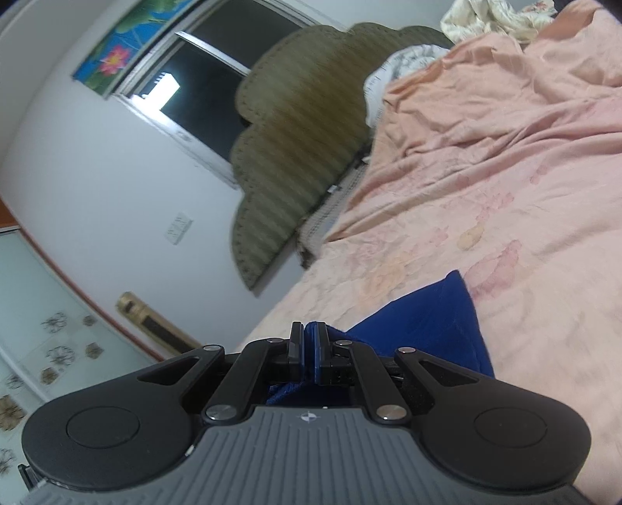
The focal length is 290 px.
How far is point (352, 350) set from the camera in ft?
0.307

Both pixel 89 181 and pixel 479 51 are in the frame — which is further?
pixel 89 181

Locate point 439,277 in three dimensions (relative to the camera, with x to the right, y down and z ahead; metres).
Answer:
(0.141, 0.018, 0.289)

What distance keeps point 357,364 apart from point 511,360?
159 mm

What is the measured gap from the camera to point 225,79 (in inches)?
55.32

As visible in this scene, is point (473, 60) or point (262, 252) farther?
point (262, 252)

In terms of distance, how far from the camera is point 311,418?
0.182 ft

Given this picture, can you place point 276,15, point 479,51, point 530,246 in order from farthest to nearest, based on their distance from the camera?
point 276,15, point 479,51, point 530,246

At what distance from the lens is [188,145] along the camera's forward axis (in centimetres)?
144.5

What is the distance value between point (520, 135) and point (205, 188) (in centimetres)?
149.3

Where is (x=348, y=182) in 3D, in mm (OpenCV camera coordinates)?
(185, -366, 1306)

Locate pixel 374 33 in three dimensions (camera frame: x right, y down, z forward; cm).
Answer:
(41.3, -141.9, 136.0)

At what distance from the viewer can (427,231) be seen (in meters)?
0.370

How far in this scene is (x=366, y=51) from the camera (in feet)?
4.515

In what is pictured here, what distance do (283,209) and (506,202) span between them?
1315 mm

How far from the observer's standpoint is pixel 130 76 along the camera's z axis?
1.276 m

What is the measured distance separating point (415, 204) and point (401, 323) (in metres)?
0.225

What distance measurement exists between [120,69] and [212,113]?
2.486 ft

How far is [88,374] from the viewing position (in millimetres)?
1051

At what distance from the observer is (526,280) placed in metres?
0.185

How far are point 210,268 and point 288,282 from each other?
0.441 meters

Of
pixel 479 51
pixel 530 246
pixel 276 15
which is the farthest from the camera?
pixel 276 15

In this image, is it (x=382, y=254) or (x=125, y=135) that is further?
(x=125, y=135)
